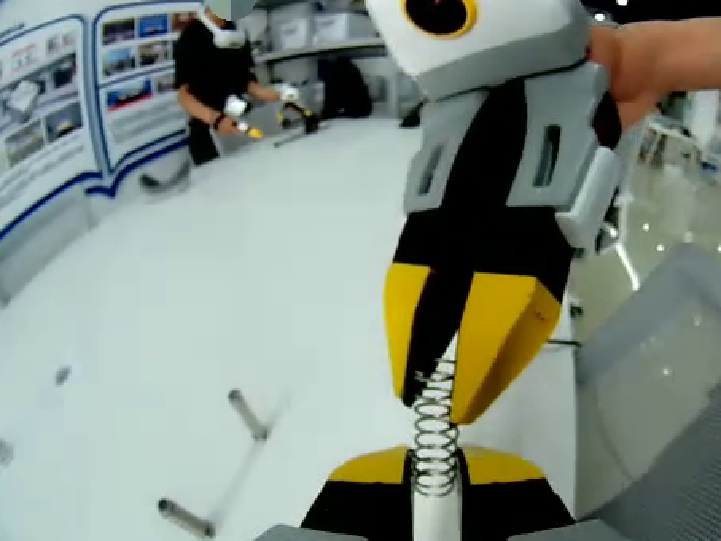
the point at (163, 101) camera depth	185 centimeters
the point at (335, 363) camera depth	31 centimeters
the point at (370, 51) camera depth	264 centimeters
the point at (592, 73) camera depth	8 centimeters
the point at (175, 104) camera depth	195 centimeters
